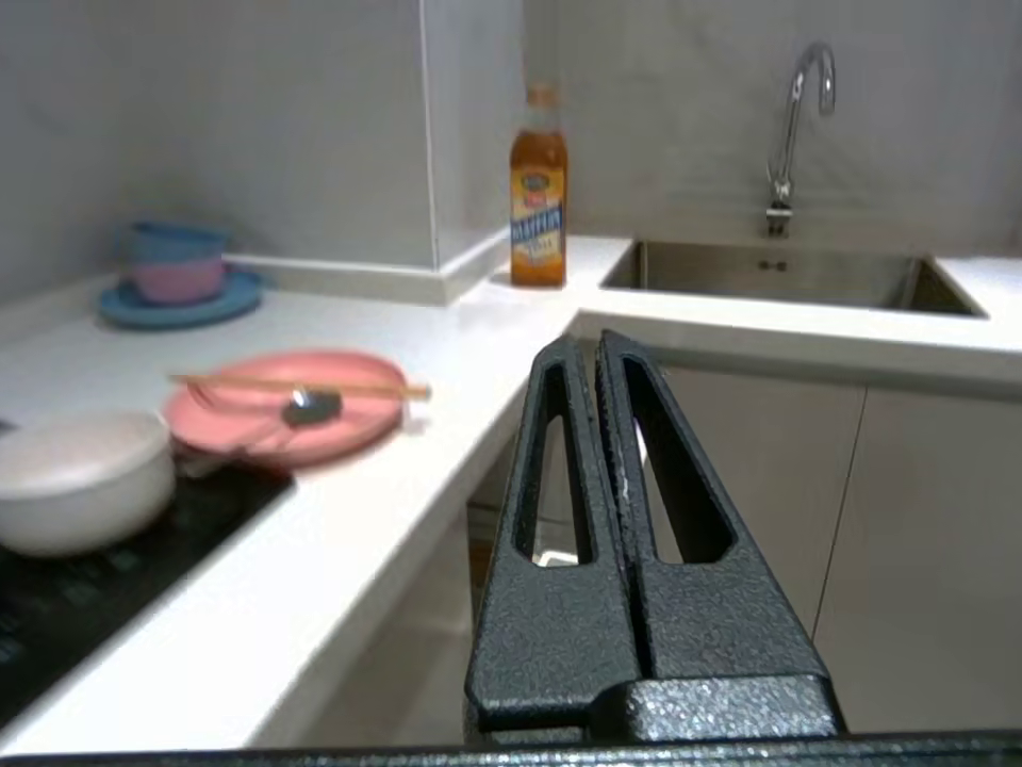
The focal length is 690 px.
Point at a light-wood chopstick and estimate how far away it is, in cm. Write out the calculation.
Pixel: (236, 381)
Endpoints: (170, 379), (431, 392)
Size in pixels = √((431 - 170)² + (392 - 379)²) = 261 px
Physical size ≈ 23.1 cm
Distance from the camera = focal length · physical size / size in pixels = 690 · 23.1 / 261 = 61.1 cm
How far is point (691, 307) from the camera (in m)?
0.887
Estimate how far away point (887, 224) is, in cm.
128.1
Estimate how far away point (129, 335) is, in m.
0.817
